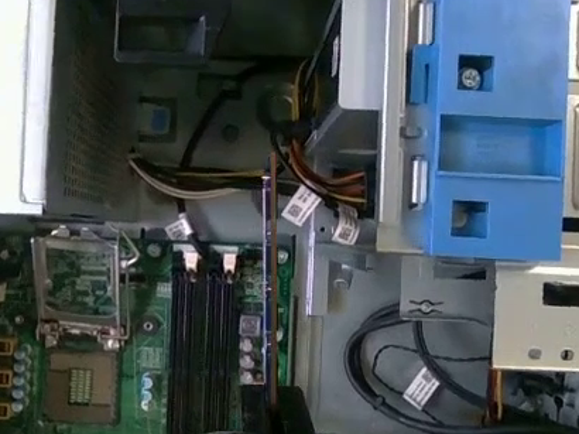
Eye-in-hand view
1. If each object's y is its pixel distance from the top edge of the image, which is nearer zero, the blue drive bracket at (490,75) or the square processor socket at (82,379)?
The blue drive bracket.
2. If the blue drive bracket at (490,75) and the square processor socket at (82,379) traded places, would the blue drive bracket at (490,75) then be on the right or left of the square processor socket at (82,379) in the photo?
Left.
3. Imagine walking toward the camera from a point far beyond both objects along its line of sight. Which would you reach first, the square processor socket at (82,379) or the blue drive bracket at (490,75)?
The square processor socket.
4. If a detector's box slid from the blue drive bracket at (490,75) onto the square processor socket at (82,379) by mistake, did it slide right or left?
Left.
